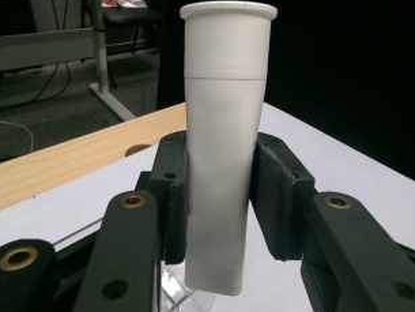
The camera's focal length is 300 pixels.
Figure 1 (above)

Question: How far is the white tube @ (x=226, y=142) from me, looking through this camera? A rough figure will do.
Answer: 0.09 m.

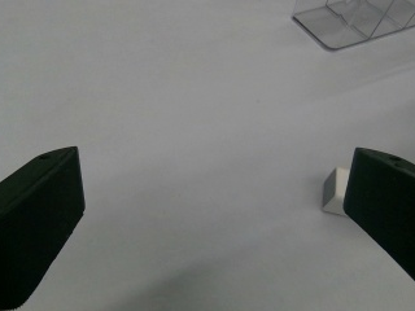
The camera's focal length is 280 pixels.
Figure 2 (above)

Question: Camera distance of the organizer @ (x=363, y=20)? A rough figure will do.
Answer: 0.25 m.

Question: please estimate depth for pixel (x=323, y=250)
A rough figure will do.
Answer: 0.15 m.

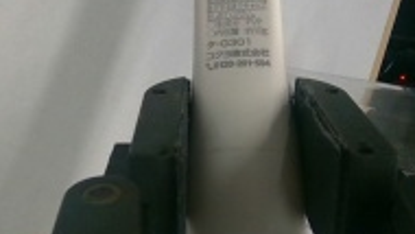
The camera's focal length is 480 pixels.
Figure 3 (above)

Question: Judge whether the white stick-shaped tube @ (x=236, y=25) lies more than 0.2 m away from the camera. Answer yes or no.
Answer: No.

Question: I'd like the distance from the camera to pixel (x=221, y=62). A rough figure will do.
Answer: 0.10 m.

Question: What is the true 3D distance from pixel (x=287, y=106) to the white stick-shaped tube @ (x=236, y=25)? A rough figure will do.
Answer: 0.02 m.

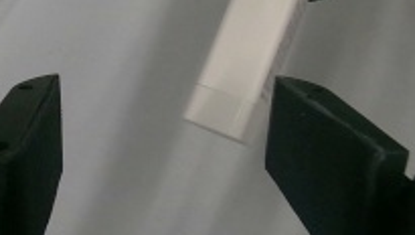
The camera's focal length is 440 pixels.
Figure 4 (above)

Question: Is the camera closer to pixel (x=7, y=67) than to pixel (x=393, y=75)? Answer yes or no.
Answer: Yes.

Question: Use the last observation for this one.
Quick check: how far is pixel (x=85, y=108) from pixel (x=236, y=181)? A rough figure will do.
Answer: 0.08 m.

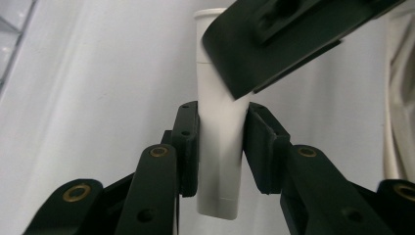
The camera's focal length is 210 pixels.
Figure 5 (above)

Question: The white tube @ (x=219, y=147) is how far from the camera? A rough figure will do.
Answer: 0.09 m.

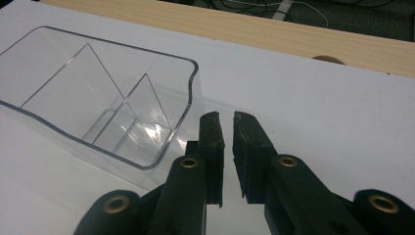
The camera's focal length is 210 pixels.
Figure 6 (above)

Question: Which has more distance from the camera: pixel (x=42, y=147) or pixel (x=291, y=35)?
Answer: Pixel (x=291, y=35).

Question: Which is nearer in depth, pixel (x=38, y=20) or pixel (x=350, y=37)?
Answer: Pixel (x=350, y=37).

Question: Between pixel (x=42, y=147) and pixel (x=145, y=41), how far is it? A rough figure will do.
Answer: 0.18 m.

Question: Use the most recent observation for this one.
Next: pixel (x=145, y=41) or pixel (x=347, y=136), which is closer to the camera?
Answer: Pixel (x=347, y=136).

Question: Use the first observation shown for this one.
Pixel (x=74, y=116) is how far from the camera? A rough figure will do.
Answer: 1.53 m.

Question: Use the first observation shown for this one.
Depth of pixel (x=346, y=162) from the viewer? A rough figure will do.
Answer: 0.43 m.

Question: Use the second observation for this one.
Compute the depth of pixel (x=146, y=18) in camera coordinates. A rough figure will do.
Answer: 0.26 m.

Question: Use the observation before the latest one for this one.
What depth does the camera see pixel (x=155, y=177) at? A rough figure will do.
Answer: 0.06 m.

